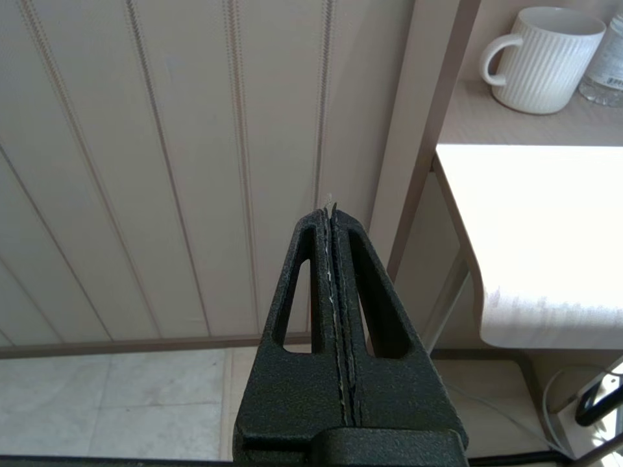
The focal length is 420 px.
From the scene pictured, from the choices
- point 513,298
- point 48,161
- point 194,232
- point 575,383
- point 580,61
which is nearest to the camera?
point 513,298

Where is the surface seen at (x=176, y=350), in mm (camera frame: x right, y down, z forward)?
(-346, 301, 1066)

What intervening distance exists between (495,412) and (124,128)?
1.01m

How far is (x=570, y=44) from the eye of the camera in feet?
1.58

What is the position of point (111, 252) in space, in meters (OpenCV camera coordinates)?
(-0.392, 0.038, 0.814)

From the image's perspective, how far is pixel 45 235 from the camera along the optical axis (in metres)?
0.77

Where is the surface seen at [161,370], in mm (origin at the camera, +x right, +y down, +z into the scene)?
(-373, 341, 1031)

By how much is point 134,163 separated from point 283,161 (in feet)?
0.79

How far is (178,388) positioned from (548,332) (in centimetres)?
87.2

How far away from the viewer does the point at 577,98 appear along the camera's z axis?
580mm

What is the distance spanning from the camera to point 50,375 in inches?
40.13

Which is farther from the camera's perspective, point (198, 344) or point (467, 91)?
point (198, 344)

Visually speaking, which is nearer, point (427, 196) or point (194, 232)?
point (427, 196)

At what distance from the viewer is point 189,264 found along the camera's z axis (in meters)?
0.86

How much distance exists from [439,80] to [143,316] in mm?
837

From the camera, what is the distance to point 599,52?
0.53 meters

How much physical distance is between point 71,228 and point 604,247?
0.80 meters

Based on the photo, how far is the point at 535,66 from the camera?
19.85 inches

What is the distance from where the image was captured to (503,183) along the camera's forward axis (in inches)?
17.26

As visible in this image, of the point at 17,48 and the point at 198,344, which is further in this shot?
the point at 198,344

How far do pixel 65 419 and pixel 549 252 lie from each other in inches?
41.62

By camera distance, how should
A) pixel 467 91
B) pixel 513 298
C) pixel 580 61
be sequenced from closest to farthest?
pixel 513 298 < pixel 580 61 < pixel 467 91

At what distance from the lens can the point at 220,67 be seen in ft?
1.90
